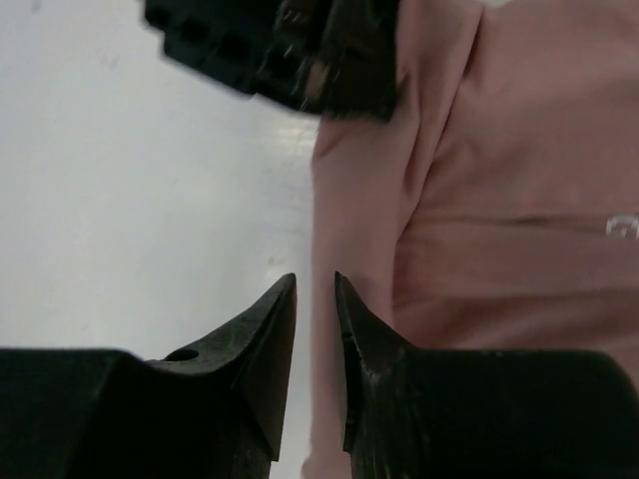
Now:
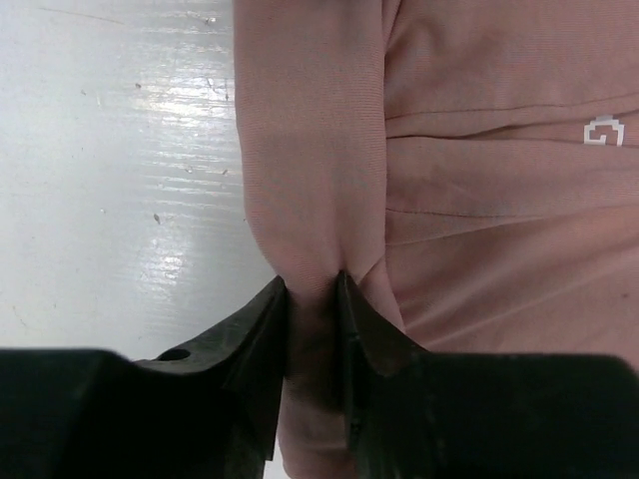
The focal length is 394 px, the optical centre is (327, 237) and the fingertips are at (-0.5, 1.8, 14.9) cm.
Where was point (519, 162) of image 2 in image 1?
[539, 243]
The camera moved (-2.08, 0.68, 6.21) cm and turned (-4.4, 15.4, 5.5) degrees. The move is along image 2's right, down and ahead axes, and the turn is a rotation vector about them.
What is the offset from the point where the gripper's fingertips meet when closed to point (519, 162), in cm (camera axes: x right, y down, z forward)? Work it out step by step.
Same point in image 1: (539, 243)
Lens distortion: small
Corrected for the turn = (539, 243) rotated by (4.4, -15.4, -5.5) degrees = (416, 200)
Parallax in x = 416 - 519 = -103 px
Pixels from centre = 416 - 327 = 89 px
Depth = (focal length * move right - pixels from centre * move ahead) / parallax = (394 * (-2.08) - 89 * 6.21) / (-103) = (-819.52 - 552.69) / (-103) = -1372.21 / (-103) = 13.3 cm
Right of the camera = (x - centre x) * depth / focal length = (519 - 327) * 13.3 / 394 = 6.5 cm
Down from the camera = (y - centre y) * depth / focal length = (162 - 237) * 13.3 / 394 = -2.5 cm
From the fingertips = (right, down, depth) - fingertips = (6.5, -2.5, 13.3) - (-0.5, 1.8, 14.9) = (7.0, -4.3, -1.6) cm
Between the fingers? no
